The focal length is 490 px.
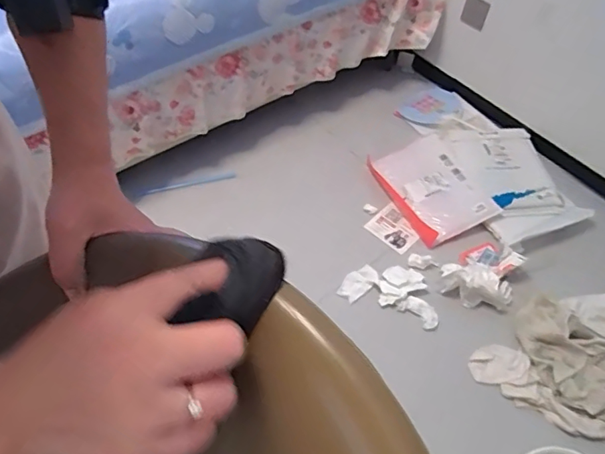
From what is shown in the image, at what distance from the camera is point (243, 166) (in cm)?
152.5

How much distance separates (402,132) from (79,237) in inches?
55.75

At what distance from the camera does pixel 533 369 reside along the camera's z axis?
1.16 m

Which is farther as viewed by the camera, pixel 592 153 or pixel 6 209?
pixel 592 153

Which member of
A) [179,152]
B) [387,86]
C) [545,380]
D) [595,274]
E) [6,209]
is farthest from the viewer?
[387,86]

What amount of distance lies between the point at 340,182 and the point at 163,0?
0.69 metres

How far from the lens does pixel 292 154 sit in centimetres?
157.6

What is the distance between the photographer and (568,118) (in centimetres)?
145.2

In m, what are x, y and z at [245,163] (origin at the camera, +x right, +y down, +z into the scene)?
(-0.176, -0.200, 1.538)

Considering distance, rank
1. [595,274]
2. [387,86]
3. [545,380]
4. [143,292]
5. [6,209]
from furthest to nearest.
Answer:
[387,86] > [595,274] > [545,380] > [6,209] > [143,292]

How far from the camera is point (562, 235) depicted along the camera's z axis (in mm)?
1417

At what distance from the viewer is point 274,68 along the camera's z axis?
1.43m

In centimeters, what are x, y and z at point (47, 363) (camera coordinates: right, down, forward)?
(-12.3, 6.5, 23.6)

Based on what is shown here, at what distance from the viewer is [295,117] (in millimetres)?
1660

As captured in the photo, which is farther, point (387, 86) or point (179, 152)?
point (387, 86)

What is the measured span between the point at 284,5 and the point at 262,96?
26.8cm

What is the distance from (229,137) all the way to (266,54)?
13.19 inches

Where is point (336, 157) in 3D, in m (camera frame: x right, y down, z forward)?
(0.109, -0.219, 1.555)

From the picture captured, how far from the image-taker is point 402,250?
4.501 ft

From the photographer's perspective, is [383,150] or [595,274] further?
[383,150]

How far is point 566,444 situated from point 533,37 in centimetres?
103.4

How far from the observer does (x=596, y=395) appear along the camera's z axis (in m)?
1.12
